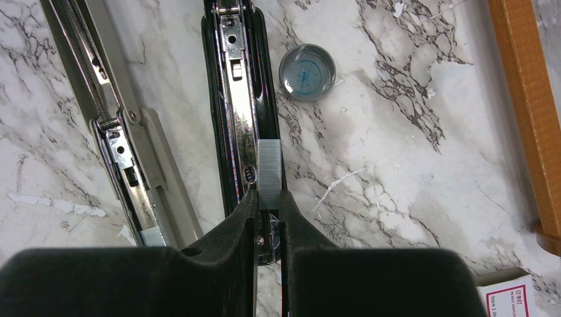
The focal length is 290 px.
> Depth estimate for point 513,69, please. Reply in plain English.
Roughly 157 mm.
> Depth estimate for point 150,253, please. Reply in plain English.
Roughly 34 mm.
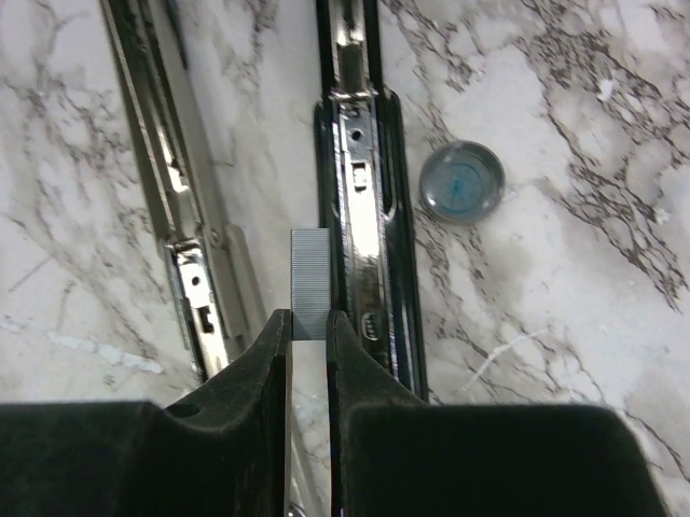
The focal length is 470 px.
> Depth estimate for point 349,221, please. Reply in plain English.
Roughly 174 mm.
> Depth estimate for point 124,75, please. Reply in plain English.
Roughly 185 mm.
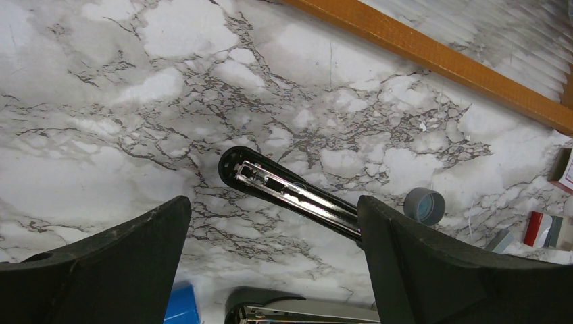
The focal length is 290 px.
> Depth estimate for point 560,160, please. Reply in plain English.
Roughly 316 mm.
> Depth estimate for point 79,162, please. Reply in plain English.
Roughly 179 mm.
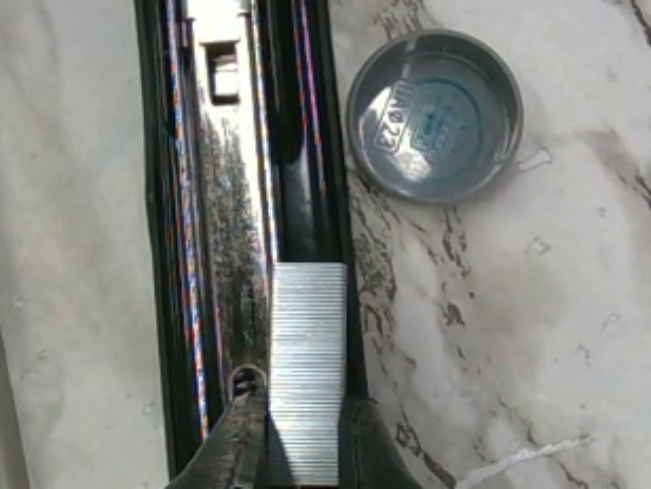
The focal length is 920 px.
> Depth estimate for point 83,312, please. Reply in plain English.
Roughly 189 mm.
> Depth estimate for point 586,34, please. Reply in plain English.
Roughly 184 mm.
